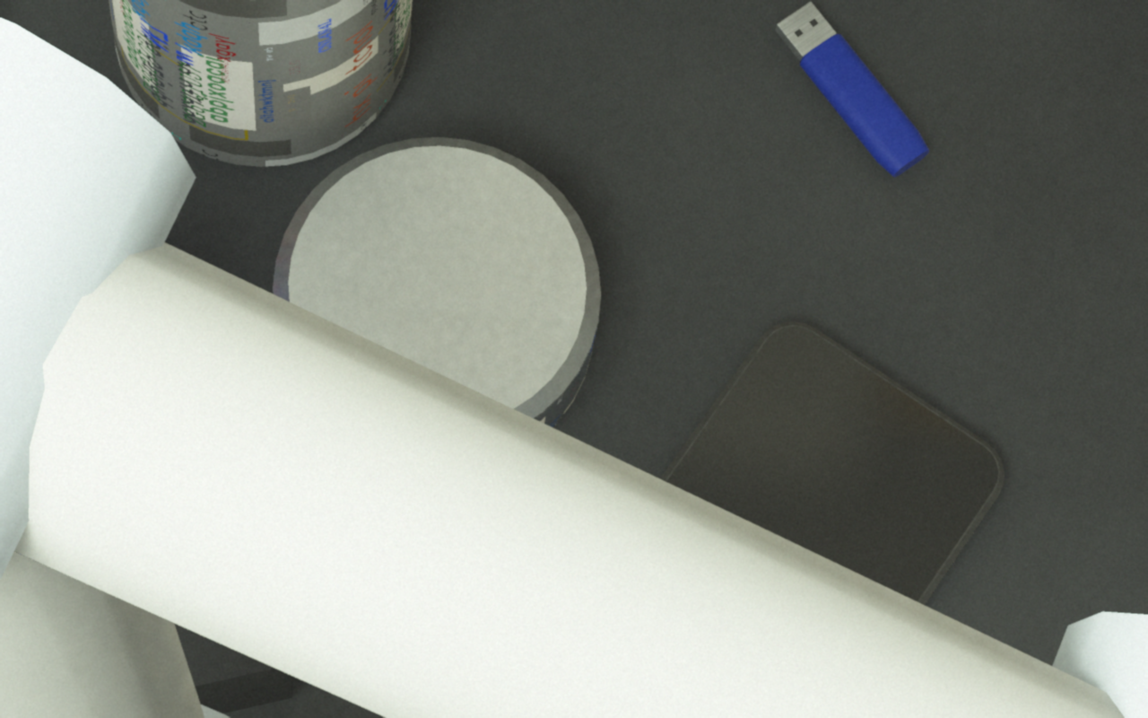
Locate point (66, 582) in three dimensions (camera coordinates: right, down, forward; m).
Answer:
(-0.069, 0.030, 0.511)

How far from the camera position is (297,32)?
925mm

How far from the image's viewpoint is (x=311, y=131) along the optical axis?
3.253ft

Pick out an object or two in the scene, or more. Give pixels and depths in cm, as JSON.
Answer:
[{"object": "can", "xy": [452, 268], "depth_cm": 97.3}]

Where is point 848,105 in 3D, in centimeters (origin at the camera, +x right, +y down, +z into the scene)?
(7.5, -6.9, 102.3)

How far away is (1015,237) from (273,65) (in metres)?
0.215

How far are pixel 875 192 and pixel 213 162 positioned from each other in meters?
0.180

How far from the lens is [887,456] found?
0.993 m

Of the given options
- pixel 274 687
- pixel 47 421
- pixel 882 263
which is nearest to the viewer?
pixel 47 421

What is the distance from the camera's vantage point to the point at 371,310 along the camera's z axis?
0.968 metres

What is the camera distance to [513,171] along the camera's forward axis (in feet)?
3.222

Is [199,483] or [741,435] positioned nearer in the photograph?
[199,483]

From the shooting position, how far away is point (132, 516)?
1.441ft

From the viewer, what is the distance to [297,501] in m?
0.442

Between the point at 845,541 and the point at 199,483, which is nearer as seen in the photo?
the point at 199,483

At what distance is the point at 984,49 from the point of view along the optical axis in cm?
103.9

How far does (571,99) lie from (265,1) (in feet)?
0.474

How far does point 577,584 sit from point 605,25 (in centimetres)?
59.4
